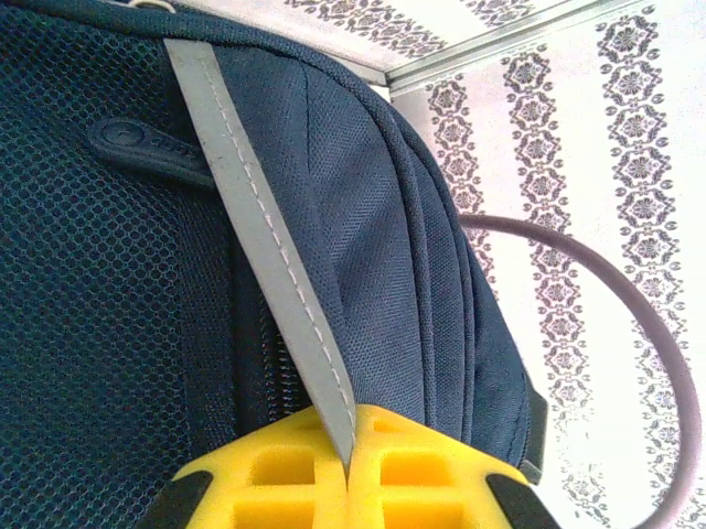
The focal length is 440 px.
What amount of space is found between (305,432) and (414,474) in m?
0.020

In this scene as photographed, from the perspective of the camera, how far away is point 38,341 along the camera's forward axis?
3.49 inches

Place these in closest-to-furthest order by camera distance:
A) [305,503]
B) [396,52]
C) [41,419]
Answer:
[305,503] → [41,419] → [396,52]

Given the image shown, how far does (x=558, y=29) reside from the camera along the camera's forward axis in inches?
24.96

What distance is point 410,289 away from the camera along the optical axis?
0.404 ft

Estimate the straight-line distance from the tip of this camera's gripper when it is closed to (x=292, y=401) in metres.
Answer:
0.014

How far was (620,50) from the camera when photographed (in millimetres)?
607

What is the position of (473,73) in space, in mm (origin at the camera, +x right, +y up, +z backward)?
(215, 327, -723)

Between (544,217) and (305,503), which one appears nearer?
(305,503)

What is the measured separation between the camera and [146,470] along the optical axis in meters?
0.095

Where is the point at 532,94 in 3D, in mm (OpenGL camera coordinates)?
(295, 276, -681)

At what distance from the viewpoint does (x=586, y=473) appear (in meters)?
0.753

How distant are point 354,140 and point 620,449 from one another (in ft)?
2.700

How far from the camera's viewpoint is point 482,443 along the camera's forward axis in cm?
16.7

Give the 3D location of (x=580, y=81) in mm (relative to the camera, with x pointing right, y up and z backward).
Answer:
(351, 280, -641)

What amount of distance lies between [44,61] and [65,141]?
0.018 metres

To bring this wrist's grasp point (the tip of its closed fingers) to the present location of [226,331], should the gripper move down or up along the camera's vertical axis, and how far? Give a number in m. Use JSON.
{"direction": "up", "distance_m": 0.020}

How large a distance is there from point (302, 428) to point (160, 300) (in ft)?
0.149

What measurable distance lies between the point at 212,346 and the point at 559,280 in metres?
0.726

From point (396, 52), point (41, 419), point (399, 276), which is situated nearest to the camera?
point (41, 419)

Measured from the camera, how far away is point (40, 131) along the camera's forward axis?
0.094 m

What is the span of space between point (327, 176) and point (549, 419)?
813mm

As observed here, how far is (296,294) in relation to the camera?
83mm

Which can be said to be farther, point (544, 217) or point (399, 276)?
point (544, 217)

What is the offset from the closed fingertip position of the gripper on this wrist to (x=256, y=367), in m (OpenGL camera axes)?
(-0.021, 0.012, -0.005)

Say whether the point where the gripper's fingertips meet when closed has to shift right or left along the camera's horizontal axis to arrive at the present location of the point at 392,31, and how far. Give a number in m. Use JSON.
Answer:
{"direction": "right", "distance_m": 0.065}
